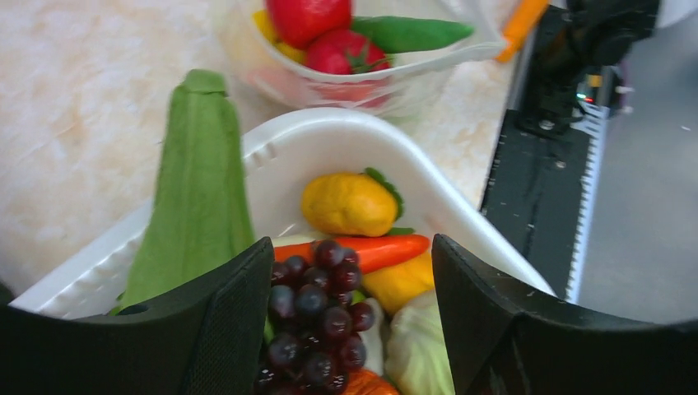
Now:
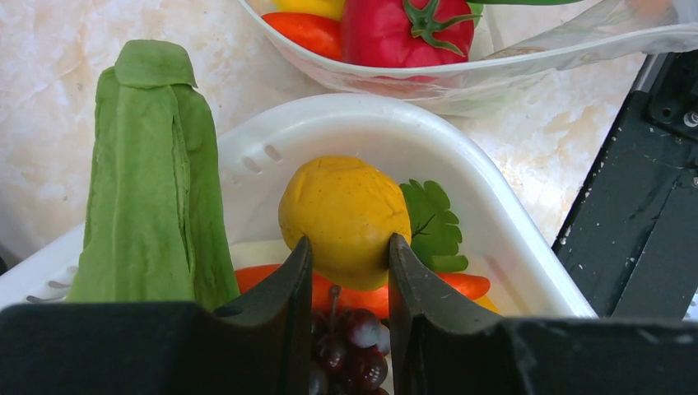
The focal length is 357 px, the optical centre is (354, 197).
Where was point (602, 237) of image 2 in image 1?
[507, 212]
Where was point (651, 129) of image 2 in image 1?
[523, 134]
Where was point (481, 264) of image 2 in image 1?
[423, 225]
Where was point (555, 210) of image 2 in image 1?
[471, 197]
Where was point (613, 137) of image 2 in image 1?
[501, 142]
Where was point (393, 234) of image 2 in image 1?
moved
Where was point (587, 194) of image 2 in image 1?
[492, 183]
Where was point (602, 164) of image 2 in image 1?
[498, 160]
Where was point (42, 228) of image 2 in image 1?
[41, 266]
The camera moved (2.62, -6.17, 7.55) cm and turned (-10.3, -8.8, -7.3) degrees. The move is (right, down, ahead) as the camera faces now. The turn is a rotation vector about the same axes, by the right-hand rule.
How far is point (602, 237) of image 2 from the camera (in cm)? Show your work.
Match in image 1: (507, 212)
Lens distortion: small
With the camera's turn undone = (507, 212) rotated by (10.3, 8.8, 7.3) degrees = (579, 171)
Parallax in y = 171 - 237 = -66 px
Pixels from centre = 171 - 197 = -26 px
Depth = (focal length * move down - pixels from centre * move ahead) / parallax = (357 * (-6.17) - (-26) * 7.55) / (-66) = (-2202.69 - (-196.3)) / (-66) = -2006.39 / (-66) = 30.4 cm
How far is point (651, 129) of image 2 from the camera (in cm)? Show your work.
Match in image 1: (523, 134)
Lens distortion: small
With the camera's turn undone = (523, 134) rotated by (10.3, 8.8, 7.3) degrees = (619, 85)
Parallax in y = 85 - 129 = -44 px
Pixels from centre = 85 - 197 = -112 px
Depth = (focal length * move down - pixels from centre * move ahead) / parallax = (357 * (-6.17) - (-112) * 7.55) / (-44) = (-2202.69 - (-845.6)) / (-44) = -1357.09 / (-44) = 30.8 cm
